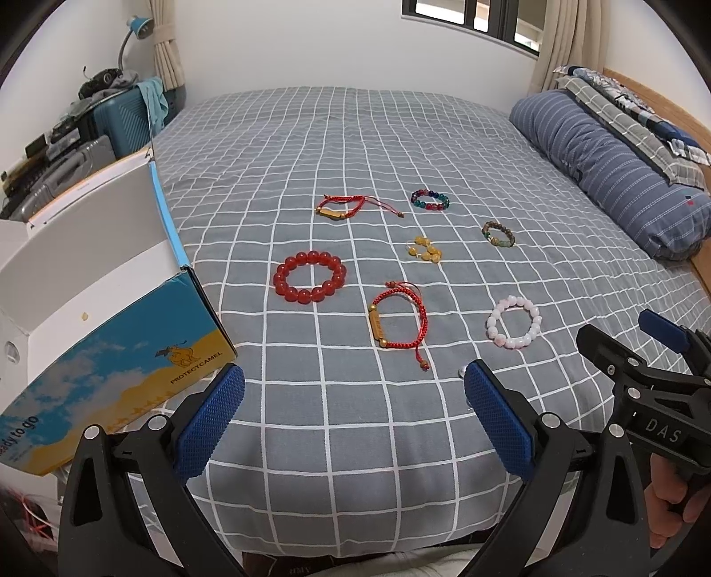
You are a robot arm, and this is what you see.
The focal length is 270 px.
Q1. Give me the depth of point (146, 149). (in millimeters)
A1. Around 381 mm

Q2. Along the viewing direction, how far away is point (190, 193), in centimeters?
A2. Around 41.8 cm

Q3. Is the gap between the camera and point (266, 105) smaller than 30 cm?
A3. No

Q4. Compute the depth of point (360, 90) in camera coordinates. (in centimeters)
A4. Around 92.9 cm

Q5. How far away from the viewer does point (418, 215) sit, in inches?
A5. Around 15.3 in

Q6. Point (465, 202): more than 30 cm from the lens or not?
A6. Yes

